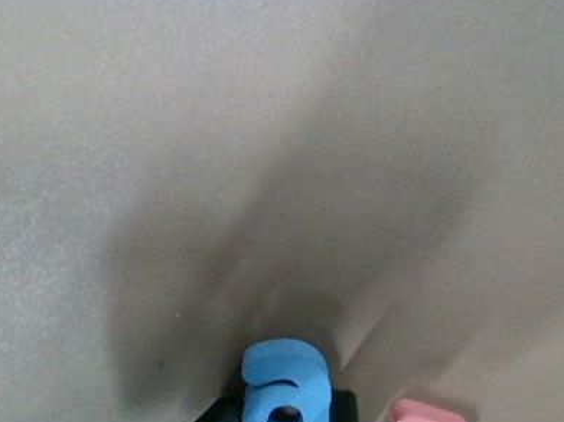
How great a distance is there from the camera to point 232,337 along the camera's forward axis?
0.484 feet

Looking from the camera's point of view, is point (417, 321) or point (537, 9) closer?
point (537, 9)

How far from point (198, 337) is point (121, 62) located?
0.232 ft

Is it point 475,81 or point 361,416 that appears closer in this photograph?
point 475,81

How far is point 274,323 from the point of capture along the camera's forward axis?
0.147 meters

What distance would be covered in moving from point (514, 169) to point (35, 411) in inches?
5.52

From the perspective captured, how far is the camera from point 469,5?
12.5 centimetres

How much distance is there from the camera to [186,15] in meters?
0.124

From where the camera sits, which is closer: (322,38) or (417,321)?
(322,38)

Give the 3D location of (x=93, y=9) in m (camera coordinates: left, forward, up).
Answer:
(0.040, 0.123, 0.043)

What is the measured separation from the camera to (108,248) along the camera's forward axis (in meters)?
0.139

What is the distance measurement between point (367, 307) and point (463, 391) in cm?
4.1

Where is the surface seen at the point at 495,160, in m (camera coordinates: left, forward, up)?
(-0.053, 0.137, 0.013)

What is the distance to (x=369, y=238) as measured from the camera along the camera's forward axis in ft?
0.463

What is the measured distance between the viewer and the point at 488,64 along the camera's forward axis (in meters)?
0.130

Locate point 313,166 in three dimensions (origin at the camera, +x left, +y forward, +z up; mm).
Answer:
(-8, 135, 11)

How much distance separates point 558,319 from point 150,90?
124 mm

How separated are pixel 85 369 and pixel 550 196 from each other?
12.9 centimetres

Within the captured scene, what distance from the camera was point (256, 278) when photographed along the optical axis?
0.143m

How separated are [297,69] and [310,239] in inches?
1.64

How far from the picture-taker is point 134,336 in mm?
146
